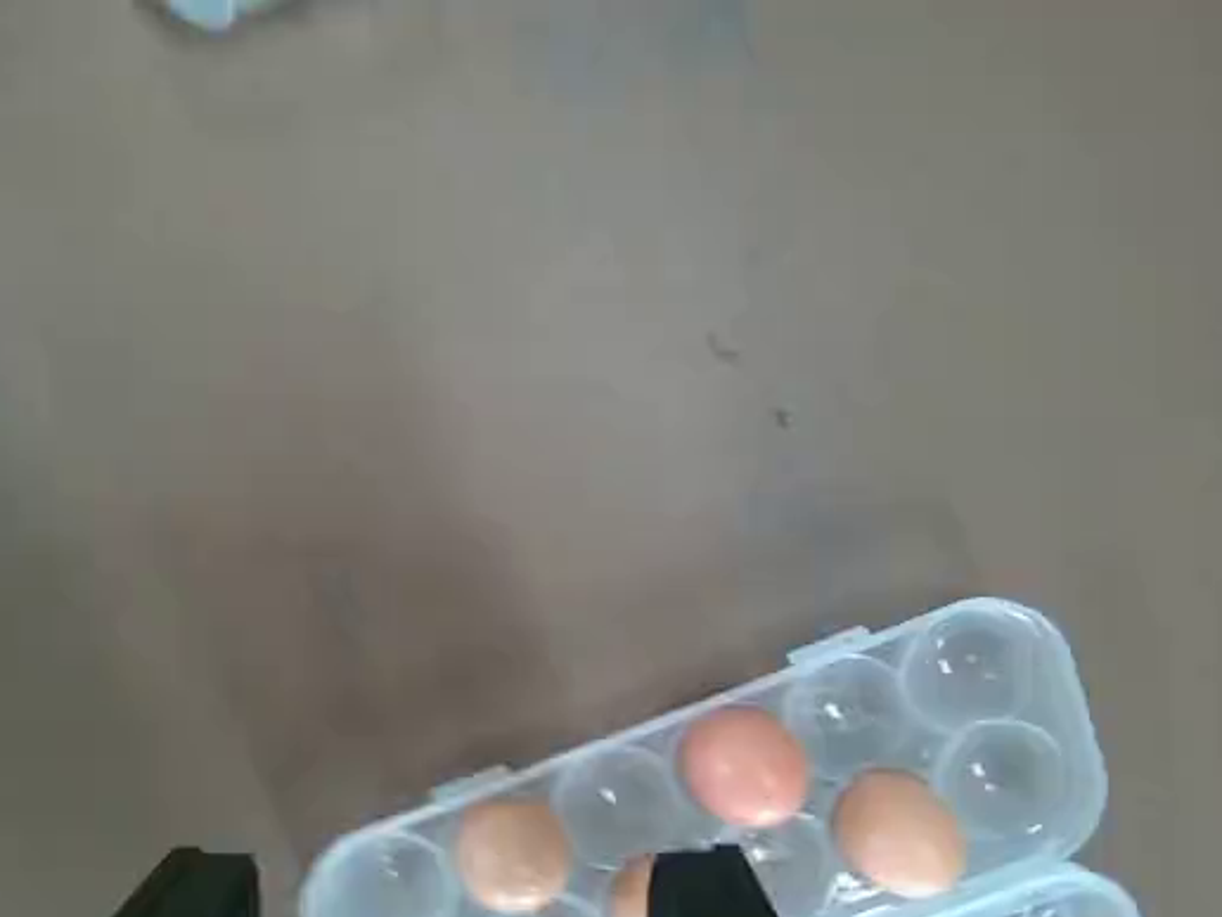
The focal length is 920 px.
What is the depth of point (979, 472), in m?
0.36
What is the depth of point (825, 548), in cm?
36.4
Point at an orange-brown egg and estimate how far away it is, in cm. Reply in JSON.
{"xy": [515, 858], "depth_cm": 33.0}
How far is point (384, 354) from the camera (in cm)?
35.0
